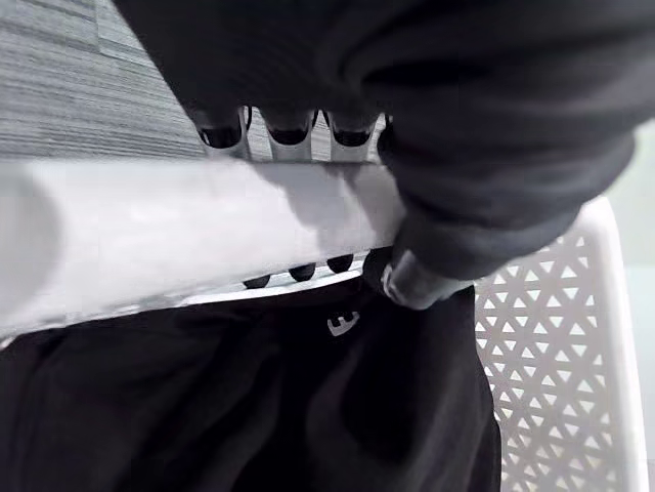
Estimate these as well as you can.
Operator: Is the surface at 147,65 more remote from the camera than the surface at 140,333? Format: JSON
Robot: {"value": true}
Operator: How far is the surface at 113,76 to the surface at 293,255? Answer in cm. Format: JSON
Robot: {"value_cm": 68}
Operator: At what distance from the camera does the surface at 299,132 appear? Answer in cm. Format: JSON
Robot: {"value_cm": 8}
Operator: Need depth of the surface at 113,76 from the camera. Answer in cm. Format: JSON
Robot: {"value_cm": 54}
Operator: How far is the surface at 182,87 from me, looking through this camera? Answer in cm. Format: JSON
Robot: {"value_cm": 6}
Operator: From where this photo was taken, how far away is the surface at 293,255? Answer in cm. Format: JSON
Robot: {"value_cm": 7}
